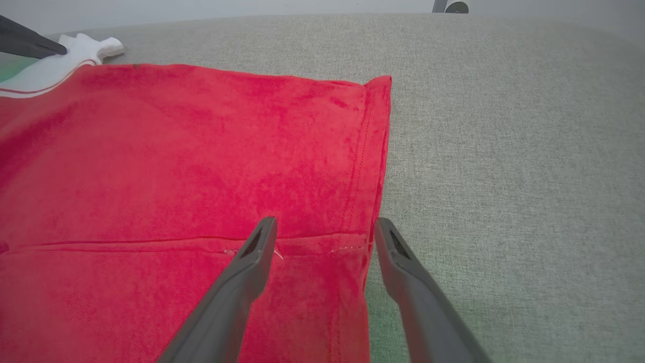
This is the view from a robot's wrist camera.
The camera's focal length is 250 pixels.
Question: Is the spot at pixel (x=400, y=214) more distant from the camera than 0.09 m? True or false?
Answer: True

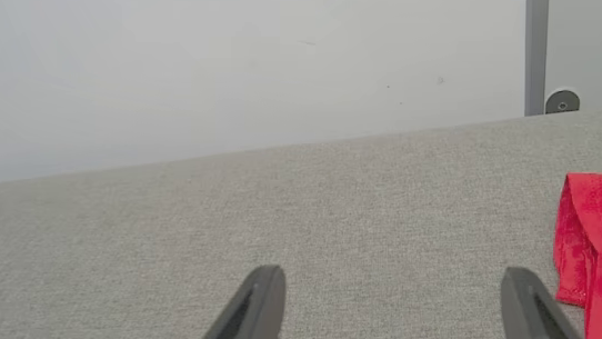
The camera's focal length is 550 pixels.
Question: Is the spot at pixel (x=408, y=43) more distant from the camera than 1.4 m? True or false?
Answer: False

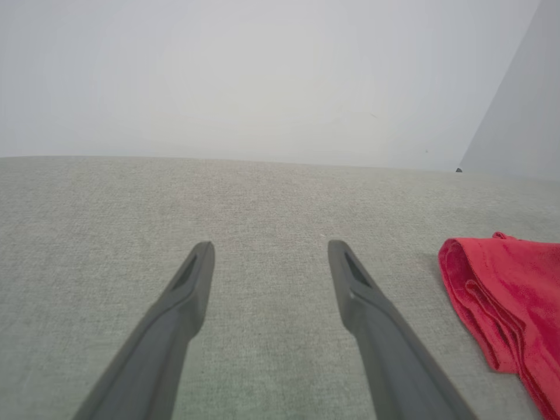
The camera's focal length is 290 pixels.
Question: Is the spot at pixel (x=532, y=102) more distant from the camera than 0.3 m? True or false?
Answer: True

